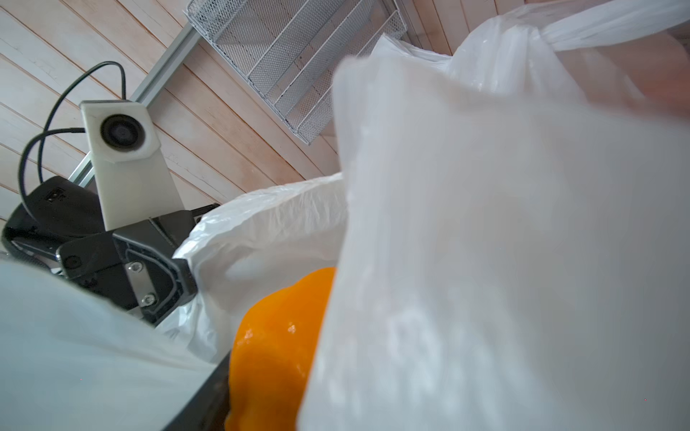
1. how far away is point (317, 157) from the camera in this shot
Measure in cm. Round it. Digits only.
70
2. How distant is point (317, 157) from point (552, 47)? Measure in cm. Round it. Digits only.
57
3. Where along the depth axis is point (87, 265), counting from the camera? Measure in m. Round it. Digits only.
0.14
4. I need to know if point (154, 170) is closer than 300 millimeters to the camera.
Yes.
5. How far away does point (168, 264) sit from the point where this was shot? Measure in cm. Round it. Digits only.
13
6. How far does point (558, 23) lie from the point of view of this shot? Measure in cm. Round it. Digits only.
16
